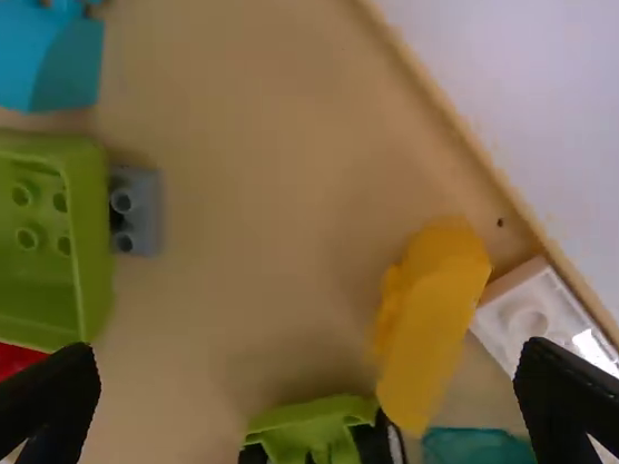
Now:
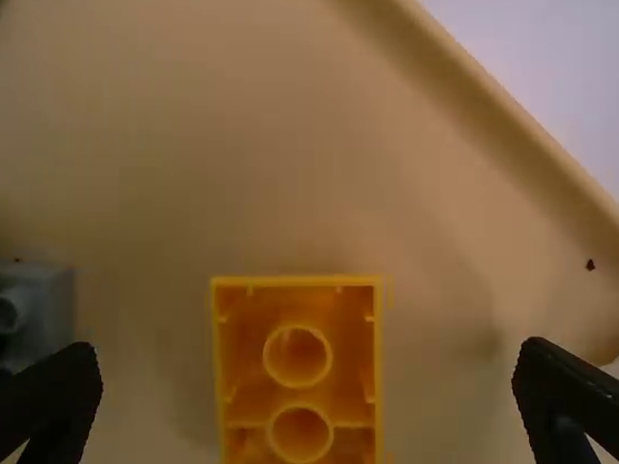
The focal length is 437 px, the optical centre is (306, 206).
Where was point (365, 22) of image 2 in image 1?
[366, 30]
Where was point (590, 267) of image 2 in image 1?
[500, 224]
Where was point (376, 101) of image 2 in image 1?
[367, 89]
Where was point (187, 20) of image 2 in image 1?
[241, 14]
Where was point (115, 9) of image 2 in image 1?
[192, 0]
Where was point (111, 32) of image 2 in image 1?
[189, 16]
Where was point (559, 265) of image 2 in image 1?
[479, 219]
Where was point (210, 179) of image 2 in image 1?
[248, 128]
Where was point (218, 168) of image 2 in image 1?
[254, 121]
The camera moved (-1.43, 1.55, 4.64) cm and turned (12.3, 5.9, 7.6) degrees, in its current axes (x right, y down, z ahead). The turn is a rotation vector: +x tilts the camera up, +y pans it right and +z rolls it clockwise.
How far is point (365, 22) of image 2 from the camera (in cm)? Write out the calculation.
Match in image 1: (366, 30)
Lens distortion: small
Corrected for the turn = (366, 30) rotated by (-12.3, -5.9, -7.6) degrees = (302, 129)
Parallax in y = 129 - 22 = 107 px
Pixels from centre = 129 - 206 = -77 px
Depth = (focal length * move down - pixels from centre * move ahead) / parallax = (437 * 1.55 - (-77) * 4.64) / 107 = (677.35 - (-357.28)) / 107 = 1034.63 / 107 = 9.7 cm
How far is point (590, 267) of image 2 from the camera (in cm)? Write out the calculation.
Match in image 1: (500, 224)
Lens distortion: small
Corrected for the turn = (500, 224) rotated by (-12.3, -5.9, -7.6) degrees = (459, 294)
Parallax in x = 459 - 590 = -131 px
Pixels from centre = 459 - 306 = 153 px
Depth = (focal length * move right - pixels from centre * move ahead) / parallax = (437 * (-1.43) - 153 * 4.64) / (-131) = (-624.91 - 709.92) / (-131) = -1334.83 / (-131) = 10.2 cm
